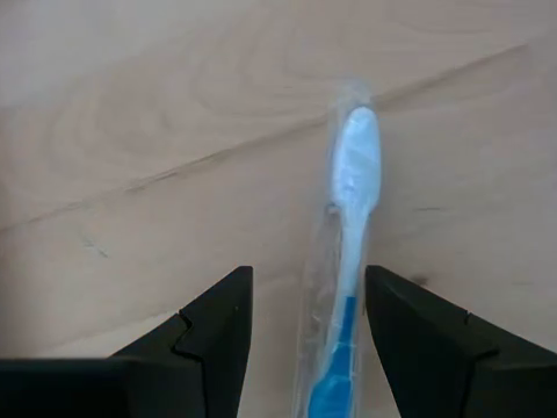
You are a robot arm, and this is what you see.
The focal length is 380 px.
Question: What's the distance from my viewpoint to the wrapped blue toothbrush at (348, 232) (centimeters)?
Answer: 11.3

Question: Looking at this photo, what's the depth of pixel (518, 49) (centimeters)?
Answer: 11.8

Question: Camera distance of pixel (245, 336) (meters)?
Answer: 0.093

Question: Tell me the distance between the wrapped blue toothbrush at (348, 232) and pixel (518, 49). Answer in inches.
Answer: 3.1

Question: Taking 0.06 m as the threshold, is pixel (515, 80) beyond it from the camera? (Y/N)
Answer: Y

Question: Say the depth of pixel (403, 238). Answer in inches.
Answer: 4.6

